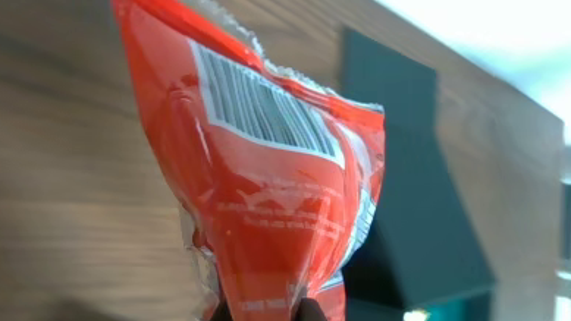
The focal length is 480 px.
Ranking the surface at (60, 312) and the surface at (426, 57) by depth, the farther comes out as the surface at (426, 57).
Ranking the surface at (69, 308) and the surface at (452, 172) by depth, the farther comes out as the surface at (452, 172).
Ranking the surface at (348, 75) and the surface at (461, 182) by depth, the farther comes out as the surface at (461, 182).
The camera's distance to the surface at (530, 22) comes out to 561 millimeters.
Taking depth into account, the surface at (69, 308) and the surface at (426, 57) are 464 millimeters apart.
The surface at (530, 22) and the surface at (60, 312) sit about 565 millimeters from each other.
